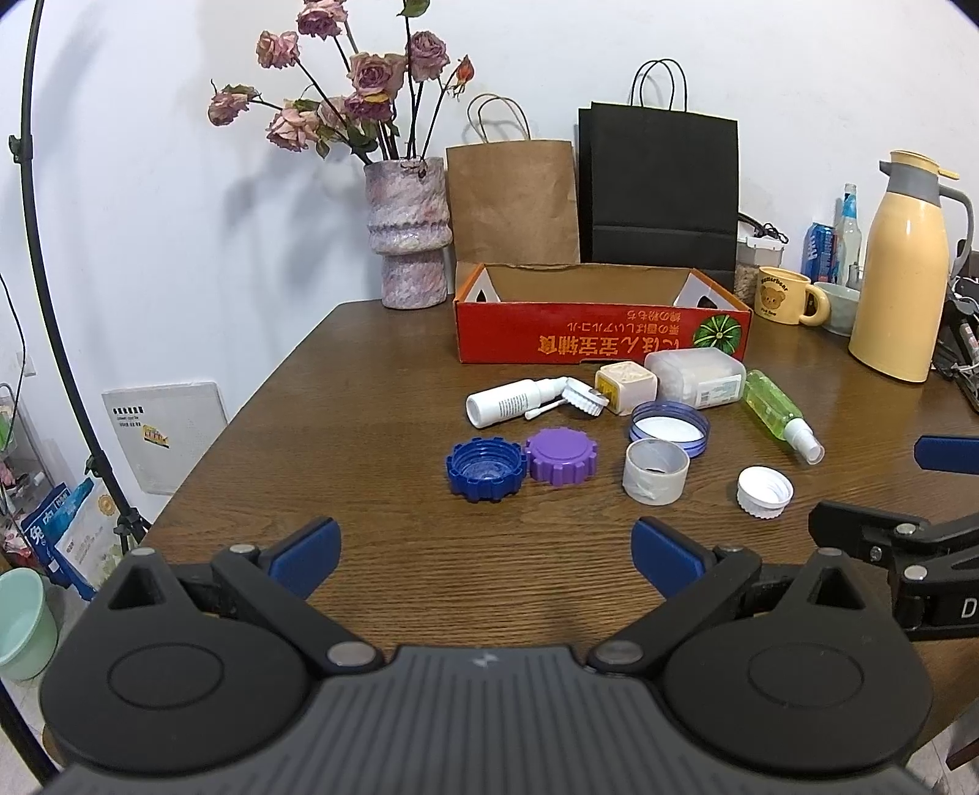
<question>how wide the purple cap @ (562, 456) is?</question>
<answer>4.9 centimetres</answer>
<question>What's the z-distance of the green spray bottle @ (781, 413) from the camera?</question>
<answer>34.0 centimetres</answer>
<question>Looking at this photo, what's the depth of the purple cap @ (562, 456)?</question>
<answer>31.5 centimetres</answer>
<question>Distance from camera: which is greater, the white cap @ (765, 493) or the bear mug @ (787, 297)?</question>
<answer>The bear mug</answer>
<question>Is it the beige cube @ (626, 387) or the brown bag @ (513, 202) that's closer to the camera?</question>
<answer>The beige cube</answer>
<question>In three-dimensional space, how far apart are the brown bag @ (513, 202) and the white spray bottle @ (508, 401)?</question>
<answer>44.5 centimetres</answer>
